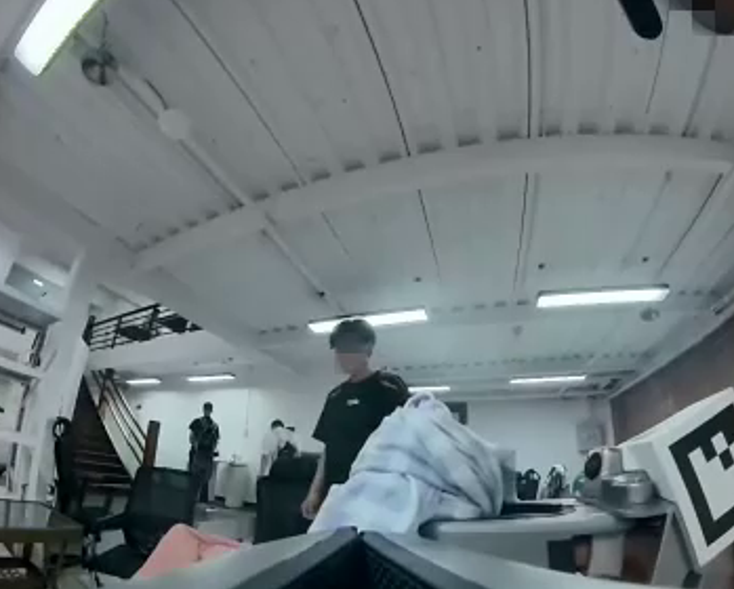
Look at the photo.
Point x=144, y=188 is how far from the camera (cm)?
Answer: Depth: 224 centimetres.
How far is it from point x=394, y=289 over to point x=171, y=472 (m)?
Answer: roughly 2.70 metres
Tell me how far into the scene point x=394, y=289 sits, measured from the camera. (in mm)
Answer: Maybe 3474 millimetres.
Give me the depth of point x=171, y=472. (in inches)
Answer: The camera is 68 inches from point x=171, y=472.
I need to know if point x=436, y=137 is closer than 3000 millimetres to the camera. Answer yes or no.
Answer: Yes.
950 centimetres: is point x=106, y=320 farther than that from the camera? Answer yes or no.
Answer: No.
